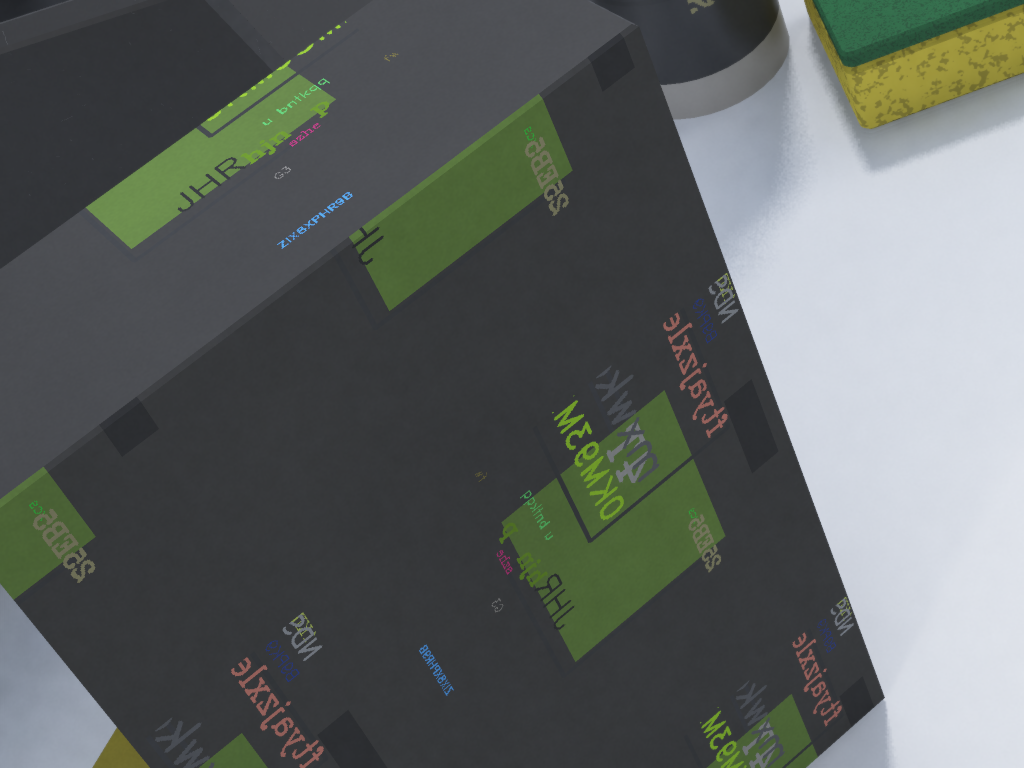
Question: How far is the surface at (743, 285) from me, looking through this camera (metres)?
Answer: It's about 0.62 metres away.

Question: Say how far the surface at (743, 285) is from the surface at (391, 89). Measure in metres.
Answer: approx 0.26 metres

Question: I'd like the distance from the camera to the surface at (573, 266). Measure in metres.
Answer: 0.38 metres, roughly.

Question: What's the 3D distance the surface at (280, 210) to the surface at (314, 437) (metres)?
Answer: That's roughly 0.04 metres.

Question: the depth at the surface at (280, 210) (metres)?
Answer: It's roughly 0.36 metres from the lens.

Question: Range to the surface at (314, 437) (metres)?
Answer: Depth: 0.36 metres.

